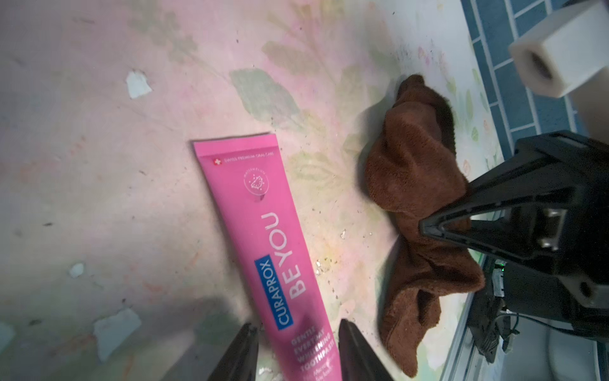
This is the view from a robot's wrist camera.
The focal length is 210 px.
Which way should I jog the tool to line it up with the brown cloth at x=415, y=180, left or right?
right
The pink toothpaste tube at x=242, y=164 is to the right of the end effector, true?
no
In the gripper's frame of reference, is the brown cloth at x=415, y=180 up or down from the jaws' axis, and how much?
1.3 in up
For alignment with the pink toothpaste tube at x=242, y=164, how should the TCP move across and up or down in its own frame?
1.1 in left and 2.2 in up
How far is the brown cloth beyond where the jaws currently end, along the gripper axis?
around 3.0 in
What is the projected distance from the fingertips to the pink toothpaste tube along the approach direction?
around 1.5 in
